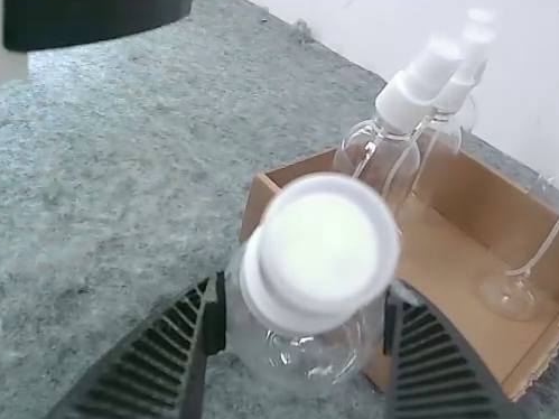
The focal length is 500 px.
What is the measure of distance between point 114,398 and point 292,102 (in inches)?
14.27

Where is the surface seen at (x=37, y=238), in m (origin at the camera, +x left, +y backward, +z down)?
(0.123, -0.264, 0.014)

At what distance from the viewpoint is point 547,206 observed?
0.29m

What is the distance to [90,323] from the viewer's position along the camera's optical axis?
0.24 m

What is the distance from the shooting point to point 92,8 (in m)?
0.12

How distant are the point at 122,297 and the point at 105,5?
15.7cm

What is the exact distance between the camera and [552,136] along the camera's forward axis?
0.45m

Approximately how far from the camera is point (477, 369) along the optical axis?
9.3 centimetres

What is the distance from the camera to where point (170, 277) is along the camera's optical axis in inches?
10.33

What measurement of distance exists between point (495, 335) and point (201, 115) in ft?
0.81

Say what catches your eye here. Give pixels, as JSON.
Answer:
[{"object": "clear bottle", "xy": [298, 342]}]

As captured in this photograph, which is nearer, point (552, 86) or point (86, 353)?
point (86, 353)

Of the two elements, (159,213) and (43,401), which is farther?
(159,213)

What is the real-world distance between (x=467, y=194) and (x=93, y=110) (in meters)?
0.26

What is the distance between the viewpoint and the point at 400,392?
0.09m

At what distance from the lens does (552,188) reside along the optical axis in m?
0.29

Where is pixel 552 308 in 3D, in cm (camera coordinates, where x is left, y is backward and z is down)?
(-16.7, -30.7, 6.0)

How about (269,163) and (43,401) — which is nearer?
(43,401)
